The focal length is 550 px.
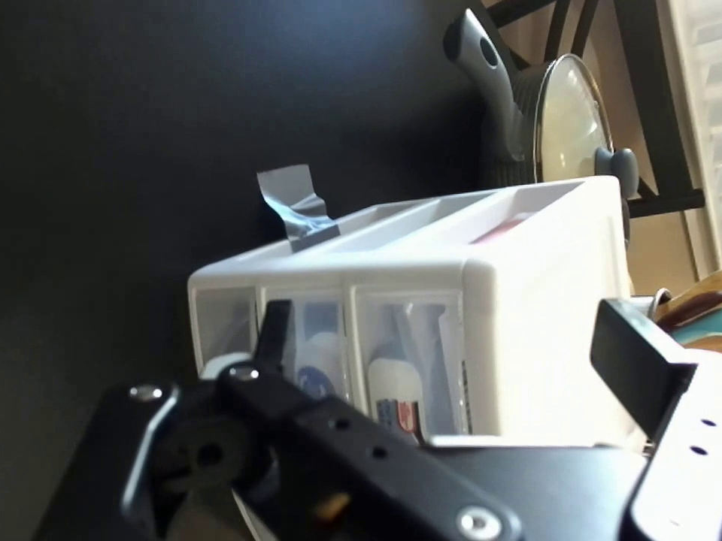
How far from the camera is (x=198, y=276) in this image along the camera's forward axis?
289 millimetres

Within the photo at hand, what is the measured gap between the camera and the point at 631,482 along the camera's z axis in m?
0.087

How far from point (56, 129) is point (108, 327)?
0.306ft

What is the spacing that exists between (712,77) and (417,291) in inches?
38.50

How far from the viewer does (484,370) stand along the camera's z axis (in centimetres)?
19.1

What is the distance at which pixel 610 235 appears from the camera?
1.064ft

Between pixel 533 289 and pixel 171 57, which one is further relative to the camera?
pixel 171 57

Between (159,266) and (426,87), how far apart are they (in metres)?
0.323

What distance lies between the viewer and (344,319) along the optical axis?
230 mm

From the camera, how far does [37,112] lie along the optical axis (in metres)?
0.239

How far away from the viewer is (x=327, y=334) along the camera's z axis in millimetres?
238

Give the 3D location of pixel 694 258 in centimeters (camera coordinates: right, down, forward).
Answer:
(65.8, -2.4, 111.2)

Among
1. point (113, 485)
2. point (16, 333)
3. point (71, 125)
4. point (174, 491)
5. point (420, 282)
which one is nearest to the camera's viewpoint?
point (113, 485)

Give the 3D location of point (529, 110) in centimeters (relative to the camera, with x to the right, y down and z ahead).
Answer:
(15.6, -14.9, 51.8)

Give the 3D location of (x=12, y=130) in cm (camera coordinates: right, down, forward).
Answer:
(-14.8, -6.0, 23.0)

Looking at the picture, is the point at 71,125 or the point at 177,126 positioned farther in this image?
the point at 177,126

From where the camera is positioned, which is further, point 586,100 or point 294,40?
point 586,100

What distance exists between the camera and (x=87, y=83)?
0.257 metres

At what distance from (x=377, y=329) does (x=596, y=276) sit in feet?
0.475

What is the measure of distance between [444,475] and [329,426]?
2.2 centimetres

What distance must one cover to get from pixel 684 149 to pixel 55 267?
0.947m

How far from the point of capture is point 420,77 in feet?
1.631

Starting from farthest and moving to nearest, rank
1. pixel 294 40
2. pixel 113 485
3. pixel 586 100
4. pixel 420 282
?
pixel 586 100
pixel 294 40
pixel 420 282
pixel 113 485
